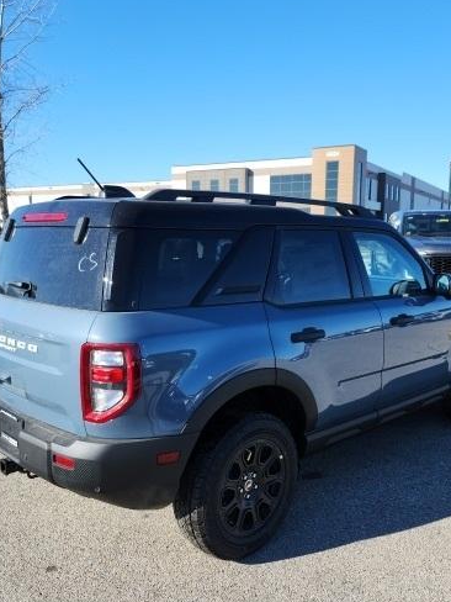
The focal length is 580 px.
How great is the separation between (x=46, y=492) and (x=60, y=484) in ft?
4.14

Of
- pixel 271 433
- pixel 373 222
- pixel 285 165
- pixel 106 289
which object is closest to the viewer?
pixel 106 289

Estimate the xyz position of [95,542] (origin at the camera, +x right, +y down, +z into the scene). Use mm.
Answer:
(-721, 1337, 3208)

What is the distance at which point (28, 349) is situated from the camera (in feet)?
9.38

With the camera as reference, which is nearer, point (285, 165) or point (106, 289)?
point (106, 289)

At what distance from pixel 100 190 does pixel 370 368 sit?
6.52ft

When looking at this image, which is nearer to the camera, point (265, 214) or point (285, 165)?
point (265, 214)

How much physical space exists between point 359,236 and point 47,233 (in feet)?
6.39

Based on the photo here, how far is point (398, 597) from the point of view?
8.77 feet

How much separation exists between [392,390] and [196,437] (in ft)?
5.76

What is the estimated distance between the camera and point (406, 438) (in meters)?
4.69

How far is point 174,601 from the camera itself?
105 inches

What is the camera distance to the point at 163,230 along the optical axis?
272 cm

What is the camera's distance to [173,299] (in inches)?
106

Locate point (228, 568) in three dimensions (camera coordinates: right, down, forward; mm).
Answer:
(16, 1370, 2943)

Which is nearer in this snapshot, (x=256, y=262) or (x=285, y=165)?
(x=256, y=262)

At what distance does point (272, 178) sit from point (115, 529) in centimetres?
7594

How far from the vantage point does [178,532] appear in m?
3.30

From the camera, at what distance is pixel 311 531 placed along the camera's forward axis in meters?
3.26

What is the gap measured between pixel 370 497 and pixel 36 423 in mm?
2114

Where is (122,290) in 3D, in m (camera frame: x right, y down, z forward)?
(-0.45, -0.05, 2.57)

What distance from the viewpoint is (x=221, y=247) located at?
2949mm

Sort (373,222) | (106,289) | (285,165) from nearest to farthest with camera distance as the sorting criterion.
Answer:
(106,289)
(373,222)
(285,165)
